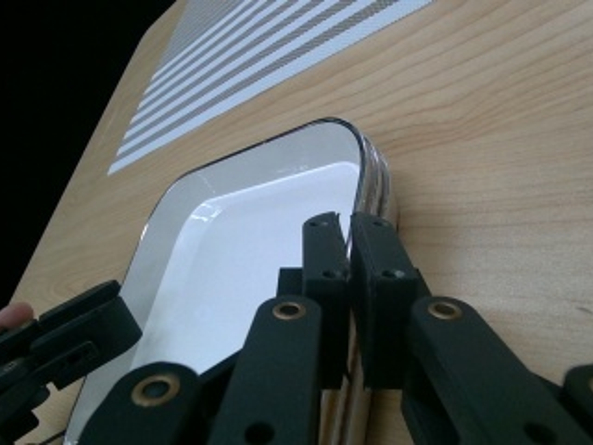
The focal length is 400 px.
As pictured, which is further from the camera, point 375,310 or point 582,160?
point 582,160

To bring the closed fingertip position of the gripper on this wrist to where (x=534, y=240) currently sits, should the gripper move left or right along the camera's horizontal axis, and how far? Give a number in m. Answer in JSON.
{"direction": "right", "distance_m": 0.054}

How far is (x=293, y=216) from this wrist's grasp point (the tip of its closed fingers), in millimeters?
68

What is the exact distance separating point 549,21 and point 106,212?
0.397 metres

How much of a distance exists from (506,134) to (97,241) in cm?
37.0

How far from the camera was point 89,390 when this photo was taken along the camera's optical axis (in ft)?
0.633

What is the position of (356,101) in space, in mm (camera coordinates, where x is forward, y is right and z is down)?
(195, 29, -59)

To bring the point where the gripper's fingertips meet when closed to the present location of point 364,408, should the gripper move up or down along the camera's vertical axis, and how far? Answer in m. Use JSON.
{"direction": "down", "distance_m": 0.036}

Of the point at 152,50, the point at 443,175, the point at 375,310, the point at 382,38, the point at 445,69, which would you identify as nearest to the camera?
the point at 375,310

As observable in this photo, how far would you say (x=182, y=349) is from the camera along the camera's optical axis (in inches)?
7.57

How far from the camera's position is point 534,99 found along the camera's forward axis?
5.04 inches

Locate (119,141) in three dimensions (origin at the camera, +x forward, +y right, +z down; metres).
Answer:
(0.505, -0.219, -0.100)

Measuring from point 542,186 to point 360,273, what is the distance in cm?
6.9

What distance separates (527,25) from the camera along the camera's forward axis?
14.2cm

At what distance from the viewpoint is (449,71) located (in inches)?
6.30

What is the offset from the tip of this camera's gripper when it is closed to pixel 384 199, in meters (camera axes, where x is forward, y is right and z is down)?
(0.011, 0.014, -0.016)

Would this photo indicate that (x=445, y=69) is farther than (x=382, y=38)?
No

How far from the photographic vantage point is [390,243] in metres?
0.086

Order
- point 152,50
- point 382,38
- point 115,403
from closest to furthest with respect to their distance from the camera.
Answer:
1. point 115,403
2. point 382,38
3. point 152,50

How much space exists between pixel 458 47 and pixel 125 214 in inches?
12.05

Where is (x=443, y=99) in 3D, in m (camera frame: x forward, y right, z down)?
(0.156, 0.058, -0.048)

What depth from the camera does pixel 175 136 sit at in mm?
361

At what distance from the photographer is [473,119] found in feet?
0.465

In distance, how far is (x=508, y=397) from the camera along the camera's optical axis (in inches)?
2.01

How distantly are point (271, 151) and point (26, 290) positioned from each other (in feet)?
1.551

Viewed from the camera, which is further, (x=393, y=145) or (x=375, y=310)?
(x=393, y=145)

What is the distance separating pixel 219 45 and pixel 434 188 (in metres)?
0.312
